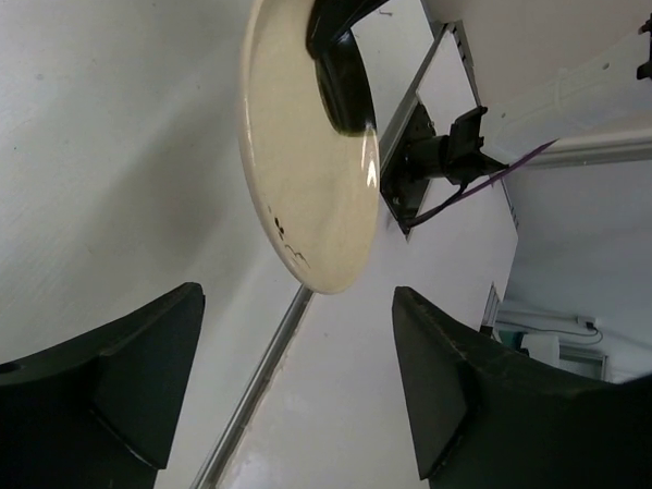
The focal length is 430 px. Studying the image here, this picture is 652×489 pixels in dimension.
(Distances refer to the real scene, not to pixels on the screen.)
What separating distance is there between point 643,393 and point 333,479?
558 mm

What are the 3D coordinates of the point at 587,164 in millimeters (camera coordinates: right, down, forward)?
(503, -153, 833)

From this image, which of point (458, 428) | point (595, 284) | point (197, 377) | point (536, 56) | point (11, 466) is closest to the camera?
point (11, 466)

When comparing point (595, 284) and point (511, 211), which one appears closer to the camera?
point (511, 211)

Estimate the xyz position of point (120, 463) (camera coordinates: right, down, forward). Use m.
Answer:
(-0.043, 0.046, 0.087)

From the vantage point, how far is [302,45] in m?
0.217

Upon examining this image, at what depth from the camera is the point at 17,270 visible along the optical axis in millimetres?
268

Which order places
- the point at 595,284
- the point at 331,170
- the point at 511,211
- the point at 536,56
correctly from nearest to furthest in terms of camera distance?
the point at 331,170 < the point at 536,56 < the point at 511,211 < the point at 595,284

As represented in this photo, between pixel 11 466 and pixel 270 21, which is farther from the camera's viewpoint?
pixel 270 21

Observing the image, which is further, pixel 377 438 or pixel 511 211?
pixel 511 211

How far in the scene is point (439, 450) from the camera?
0.092m

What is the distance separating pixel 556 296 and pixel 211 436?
1482mm

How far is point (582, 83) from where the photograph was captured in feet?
1.400

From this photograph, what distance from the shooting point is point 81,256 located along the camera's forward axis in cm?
29.9

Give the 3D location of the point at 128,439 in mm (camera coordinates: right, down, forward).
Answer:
(-43, 42, 91)

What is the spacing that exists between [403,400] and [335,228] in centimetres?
50.9

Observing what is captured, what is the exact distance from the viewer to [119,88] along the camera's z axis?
318 millimetres

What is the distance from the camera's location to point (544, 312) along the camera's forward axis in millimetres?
2208

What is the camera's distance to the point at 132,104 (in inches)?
12.86

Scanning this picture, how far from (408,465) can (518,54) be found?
747 mm

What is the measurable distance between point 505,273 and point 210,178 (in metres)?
0.888

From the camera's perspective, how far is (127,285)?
32.6 cm

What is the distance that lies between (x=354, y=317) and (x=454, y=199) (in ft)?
0.745
